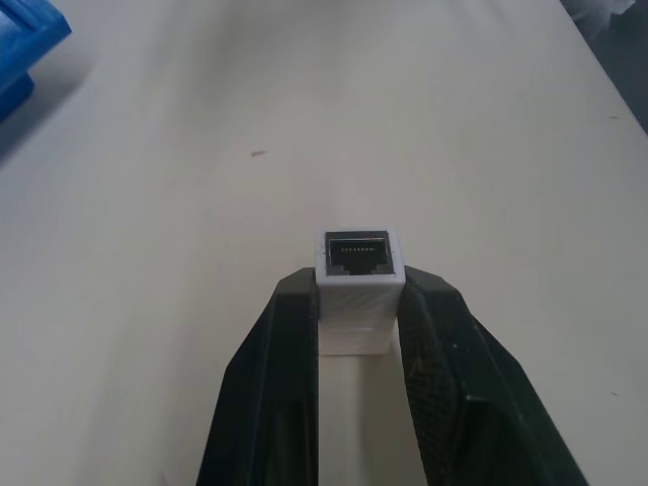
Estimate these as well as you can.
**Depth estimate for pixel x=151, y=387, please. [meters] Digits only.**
0.104

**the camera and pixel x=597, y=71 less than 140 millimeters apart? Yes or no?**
No.

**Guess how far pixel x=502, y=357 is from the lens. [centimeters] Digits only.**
6.5

